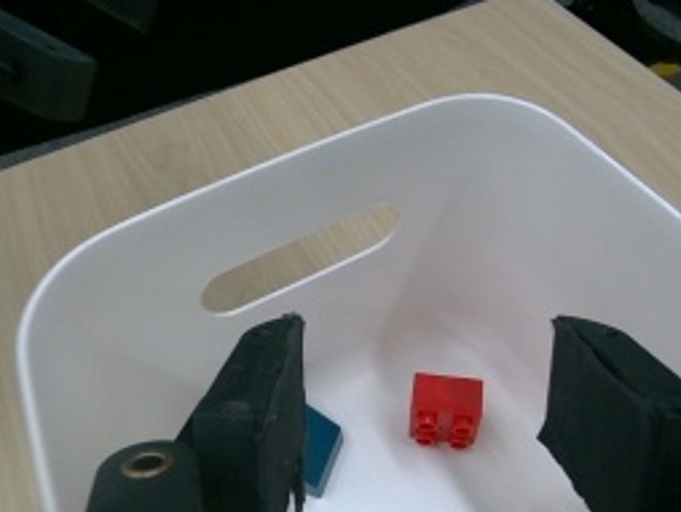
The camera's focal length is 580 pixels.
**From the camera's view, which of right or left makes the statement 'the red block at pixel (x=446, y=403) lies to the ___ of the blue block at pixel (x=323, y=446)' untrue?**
left

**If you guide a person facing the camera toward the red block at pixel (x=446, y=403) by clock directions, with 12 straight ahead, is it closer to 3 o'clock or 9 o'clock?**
9 o'clock

